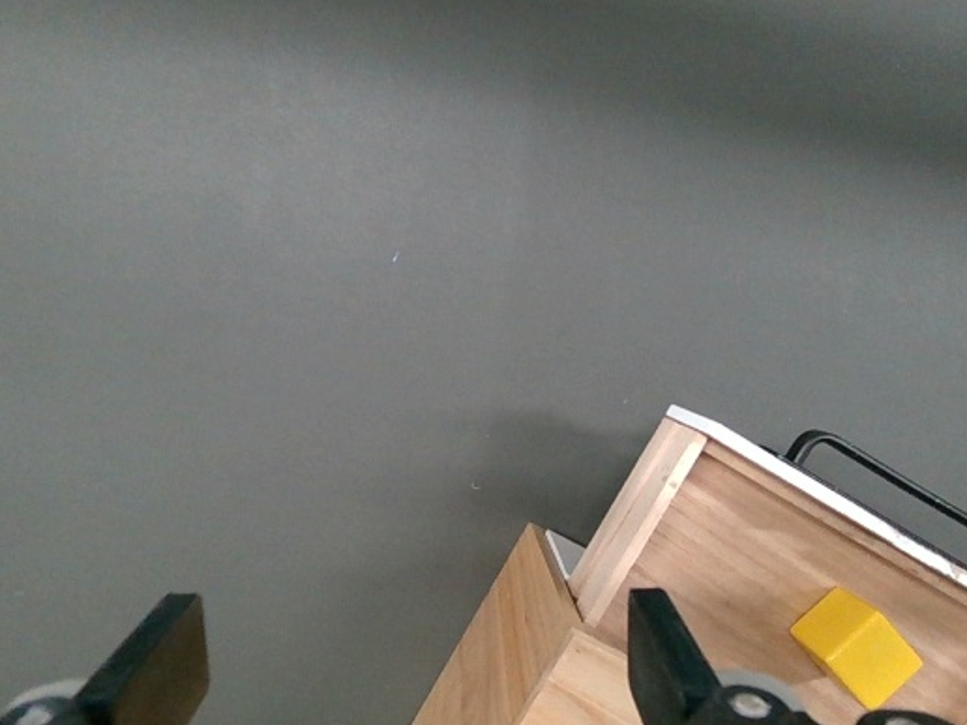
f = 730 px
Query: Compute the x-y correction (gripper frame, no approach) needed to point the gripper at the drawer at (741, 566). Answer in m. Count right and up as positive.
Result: 0.204, -0.110
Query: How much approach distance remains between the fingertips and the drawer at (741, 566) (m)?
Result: 0.337
